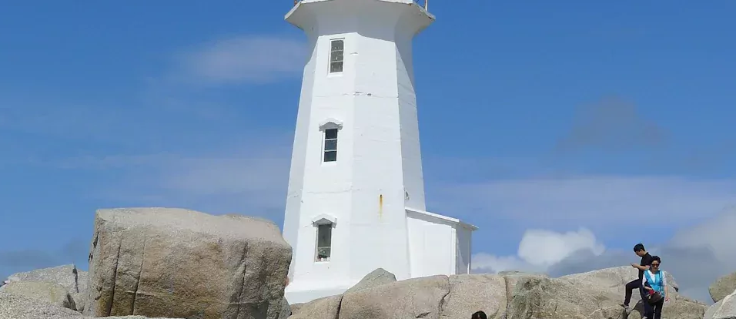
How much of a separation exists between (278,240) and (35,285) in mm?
4688

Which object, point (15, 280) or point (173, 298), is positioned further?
point (15, 280)

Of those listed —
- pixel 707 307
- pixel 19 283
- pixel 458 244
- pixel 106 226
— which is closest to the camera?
pixel 106 226

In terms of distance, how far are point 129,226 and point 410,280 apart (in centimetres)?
824

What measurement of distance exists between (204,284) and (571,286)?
1049 centimetres

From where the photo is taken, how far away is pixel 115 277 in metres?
14.2

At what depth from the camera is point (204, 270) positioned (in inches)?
560

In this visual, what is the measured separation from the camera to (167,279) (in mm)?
14139

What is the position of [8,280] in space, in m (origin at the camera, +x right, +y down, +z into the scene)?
(-6.76, 2.28, 20.82)

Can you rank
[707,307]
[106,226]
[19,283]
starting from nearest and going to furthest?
[106,226], [19,283], [707,307]

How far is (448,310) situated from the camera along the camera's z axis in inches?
795

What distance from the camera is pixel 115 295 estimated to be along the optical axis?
14237 mm

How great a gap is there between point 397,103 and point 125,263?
17.3 meters

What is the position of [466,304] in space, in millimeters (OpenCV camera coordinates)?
(1819, 2666, 20340)

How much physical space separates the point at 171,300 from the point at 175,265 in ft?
1.47

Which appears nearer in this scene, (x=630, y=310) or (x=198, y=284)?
(x=198, y=284)

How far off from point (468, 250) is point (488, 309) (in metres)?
10.8

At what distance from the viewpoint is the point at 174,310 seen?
46.5ft

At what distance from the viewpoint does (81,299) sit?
17.3 m

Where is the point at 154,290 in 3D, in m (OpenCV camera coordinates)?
(-2.74, 1.67, 14.17)

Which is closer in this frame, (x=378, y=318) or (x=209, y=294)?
(x=209, y=294)

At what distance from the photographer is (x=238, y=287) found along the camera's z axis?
14.4 meters

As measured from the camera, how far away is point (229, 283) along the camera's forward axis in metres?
14.3
